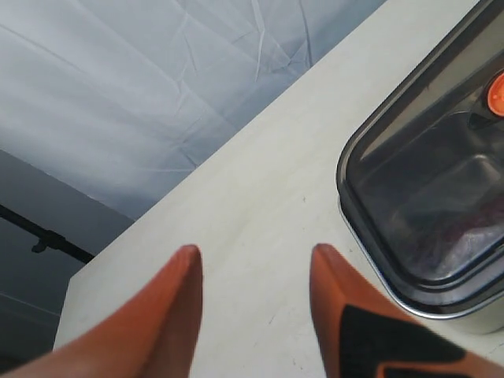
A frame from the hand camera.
[request] How far should the hand move laterally to line up with the lid seen at (420, 169), in centimeters? Tell me briefly.
[reply] Approximately 14.3 cm right.
[request] Suppose you drive the end effector forward by 9 cm. Would you still come up short of the lid seen at (420, 169)? Write 1 for yes and 0 for no.
[reply] 1
